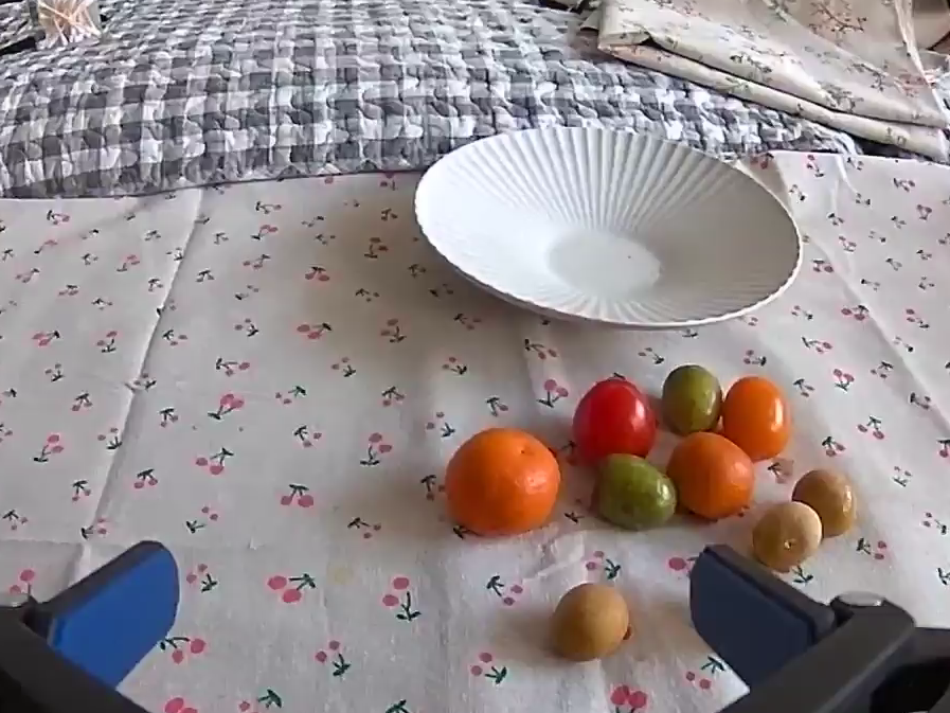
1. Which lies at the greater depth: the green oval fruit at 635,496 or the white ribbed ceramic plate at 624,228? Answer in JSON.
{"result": "white ribbed ceramic plate"}
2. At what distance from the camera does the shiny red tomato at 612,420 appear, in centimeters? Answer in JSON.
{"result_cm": 32}
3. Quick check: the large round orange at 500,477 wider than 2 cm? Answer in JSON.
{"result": true}
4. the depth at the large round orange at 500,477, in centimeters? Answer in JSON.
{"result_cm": 29}
